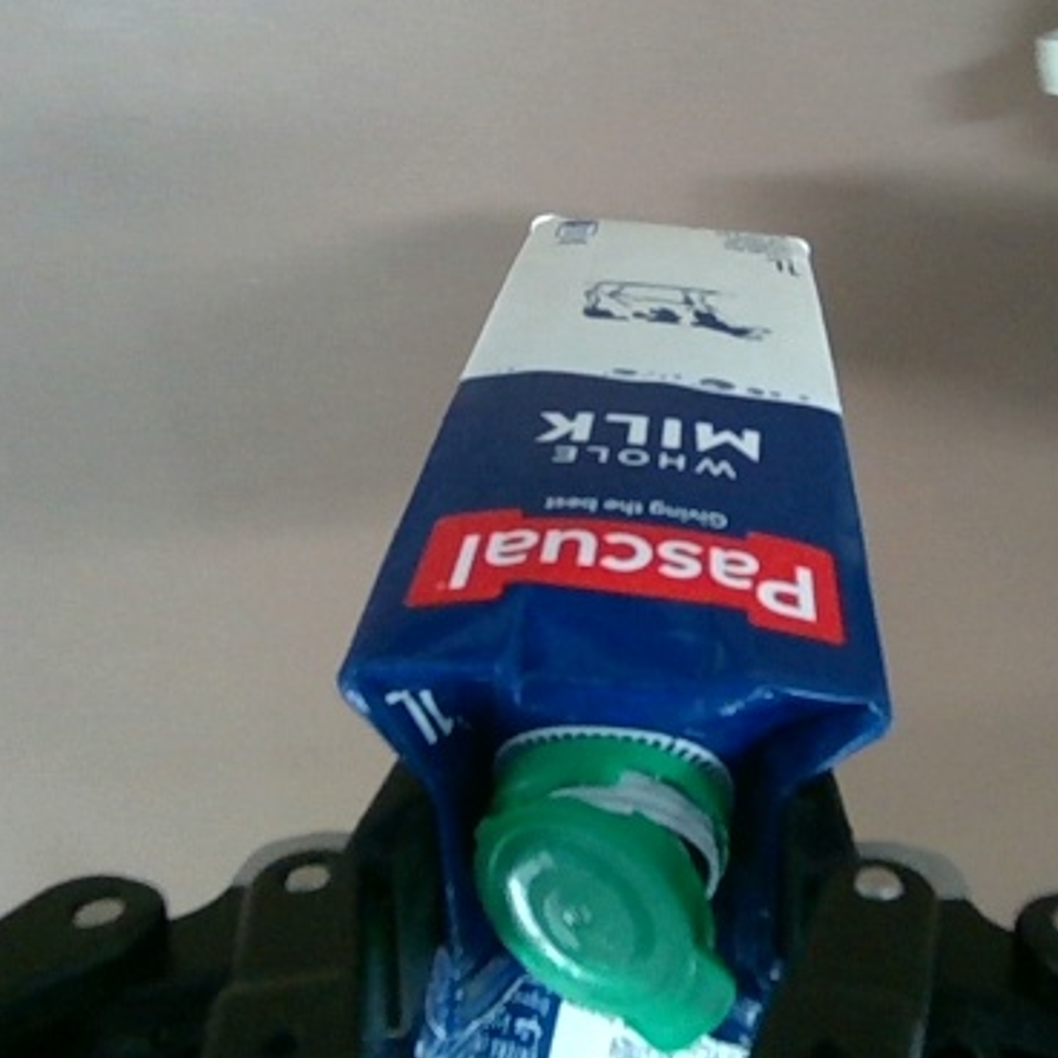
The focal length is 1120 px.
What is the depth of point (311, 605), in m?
0.492
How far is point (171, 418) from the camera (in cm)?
45.9
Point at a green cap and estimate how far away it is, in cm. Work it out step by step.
Pixel: (599, 817)
Opposite edges: (605, 731), (605, 1013)
Span in the image = 1013 - 731 = 282 px
Physical span ~ 3.3 cm
Distance from the camera = focal length * physical span / span in the image = 1120 * 3.3 / 282 = 13.1 cm
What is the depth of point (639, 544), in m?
0.158
